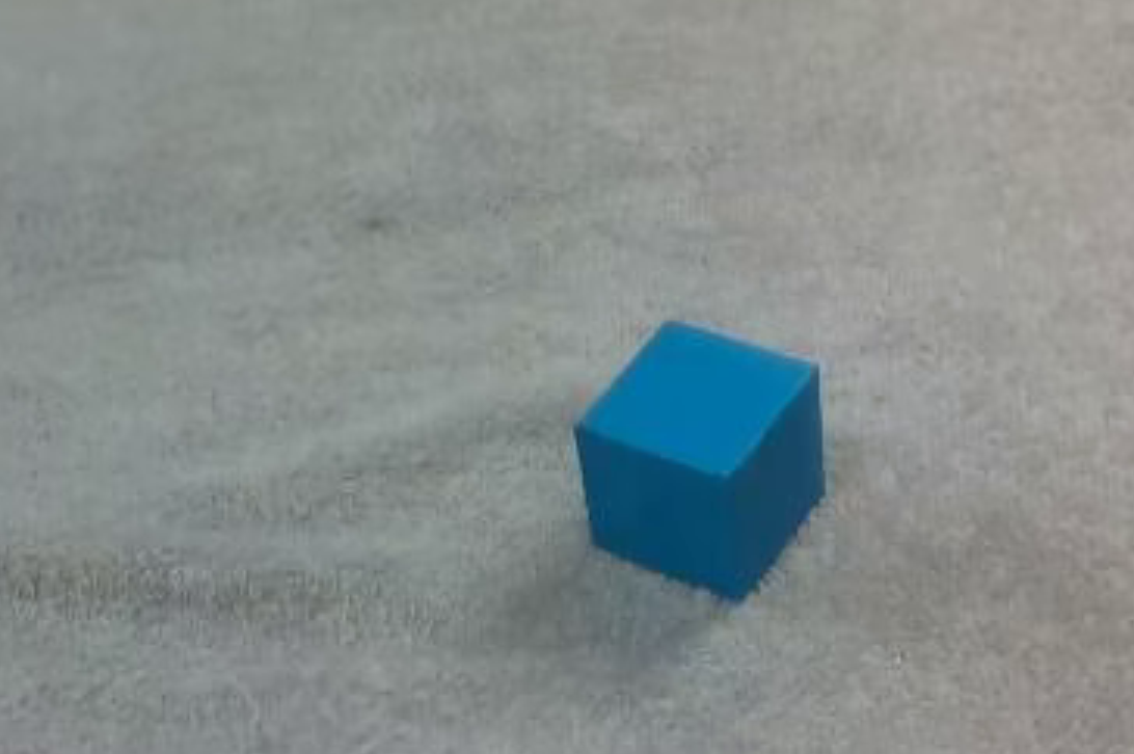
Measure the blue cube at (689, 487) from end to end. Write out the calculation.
Physical size ≈ 5.6 cm
Edge pixels: (658, 572), (743, 341)
Size in the image = √((743 - 658)² + (572 - 341)²) = 246 px
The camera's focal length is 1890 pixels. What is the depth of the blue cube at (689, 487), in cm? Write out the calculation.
Distance from the camera = focal length × physical size / size in the image = 1890 × 5.6 / 246 = 43.0 cm
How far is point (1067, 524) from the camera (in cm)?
42.8
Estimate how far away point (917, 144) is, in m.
0.530
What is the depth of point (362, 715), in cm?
42.8
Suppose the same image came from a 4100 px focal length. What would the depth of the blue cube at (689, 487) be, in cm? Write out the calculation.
Distance from the camera = focal length × physical size / size in the image = 4100 × 5.6 / 246 = 93.3 cm
